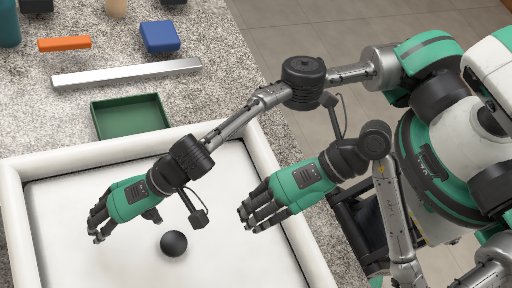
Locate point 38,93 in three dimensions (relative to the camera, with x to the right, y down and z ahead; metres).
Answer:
(-0.507, -0.118, 1.069)

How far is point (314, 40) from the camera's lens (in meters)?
2.849

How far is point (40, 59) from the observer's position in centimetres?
112.2

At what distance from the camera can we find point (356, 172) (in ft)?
2.274

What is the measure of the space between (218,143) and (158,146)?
11.04 inches

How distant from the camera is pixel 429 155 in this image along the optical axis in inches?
39.40

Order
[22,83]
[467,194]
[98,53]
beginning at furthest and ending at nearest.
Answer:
[98,53] → [22,83] → [467,194]

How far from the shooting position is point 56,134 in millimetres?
1025

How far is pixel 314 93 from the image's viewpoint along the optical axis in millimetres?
944

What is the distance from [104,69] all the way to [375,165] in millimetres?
739

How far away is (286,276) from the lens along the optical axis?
970mm

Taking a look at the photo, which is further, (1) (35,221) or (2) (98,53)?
(2) (98,53)

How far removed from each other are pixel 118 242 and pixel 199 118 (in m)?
0.381

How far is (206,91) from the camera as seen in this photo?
1211 millimetres

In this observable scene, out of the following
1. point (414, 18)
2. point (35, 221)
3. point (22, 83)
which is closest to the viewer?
point (35, 221)

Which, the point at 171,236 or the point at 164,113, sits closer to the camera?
the point at 171,236

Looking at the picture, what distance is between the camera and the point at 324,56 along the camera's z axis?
2.793 meters

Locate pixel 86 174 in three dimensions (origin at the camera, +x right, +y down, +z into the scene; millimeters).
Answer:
(-359, 65, 972)

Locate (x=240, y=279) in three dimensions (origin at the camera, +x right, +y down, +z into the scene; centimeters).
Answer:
(-3.2, 27.7, 93.9)

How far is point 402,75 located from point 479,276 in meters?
0.440

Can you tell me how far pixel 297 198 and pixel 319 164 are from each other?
6.4 centimetres

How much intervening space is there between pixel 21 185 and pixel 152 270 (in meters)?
0.313
